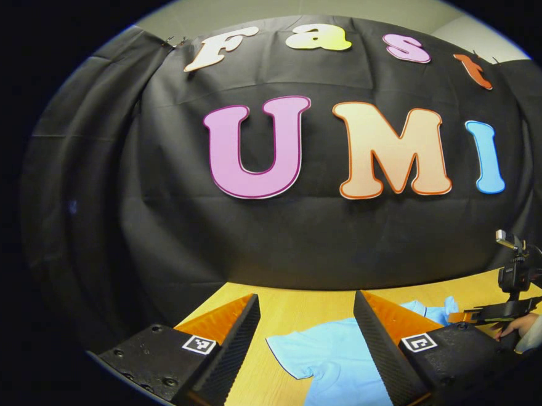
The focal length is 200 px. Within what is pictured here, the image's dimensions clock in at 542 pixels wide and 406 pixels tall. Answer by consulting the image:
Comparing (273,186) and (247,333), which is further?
(273,186)

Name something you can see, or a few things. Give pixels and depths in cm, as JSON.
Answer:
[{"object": "black cloth wall", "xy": [307, 245], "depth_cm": 48.4}]

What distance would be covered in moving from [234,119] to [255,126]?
0.237ft

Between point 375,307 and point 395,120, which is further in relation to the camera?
point 395,120

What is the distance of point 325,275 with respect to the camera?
0.487 m

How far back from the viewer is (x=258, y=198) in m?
0.491

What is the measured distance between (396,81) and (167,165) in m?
0.770

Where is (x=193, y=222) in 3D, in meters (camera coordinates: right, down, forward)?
(-0.234, 0.064, 0.552)

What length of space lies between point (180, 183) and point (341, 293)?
23.29 inches

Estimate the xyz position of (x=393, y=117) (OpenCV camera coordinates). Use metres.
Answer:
(0.313, -0.272, 0.407)

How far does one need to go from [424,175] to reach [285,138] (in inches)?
14.78

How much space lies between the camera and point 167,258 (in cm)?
57.8

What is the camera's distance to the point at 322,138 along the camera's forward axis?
452mm

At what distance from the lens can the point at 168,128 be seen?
56.0cm

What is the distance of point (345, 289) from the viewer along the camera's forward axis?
1.581 feet

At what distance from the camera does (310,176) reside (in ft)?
1.513

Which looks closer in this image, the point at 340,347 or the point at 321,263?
the point at 340,347

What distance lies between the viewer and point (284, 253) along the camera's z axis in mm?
503
